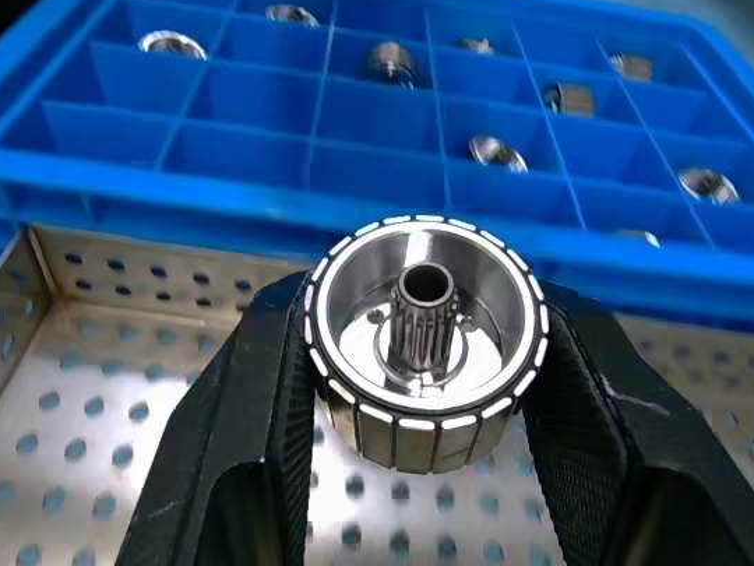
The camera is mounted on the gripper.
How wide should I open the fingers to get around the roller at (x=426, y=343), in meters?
My estimate is 0.032 m.

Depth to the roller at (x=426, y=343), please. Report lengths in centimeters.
7.7 cm or so.

